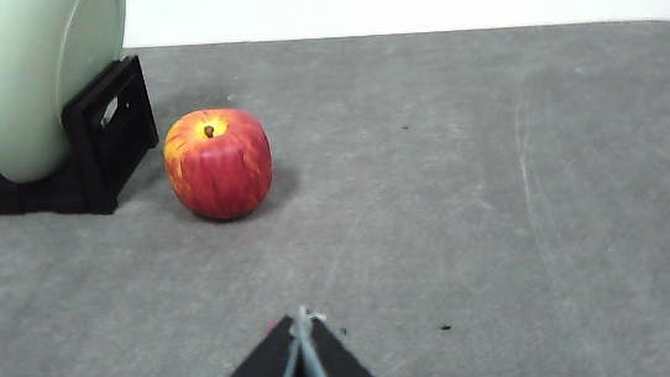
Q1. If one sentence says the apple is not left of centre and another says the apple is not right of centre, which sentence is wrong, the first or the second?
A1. The first

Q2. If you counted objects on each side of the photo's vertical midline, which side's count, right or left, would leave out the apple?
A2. Right

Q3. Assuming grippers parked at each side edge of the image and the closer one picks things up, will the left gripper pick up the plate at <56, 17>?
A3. Yes

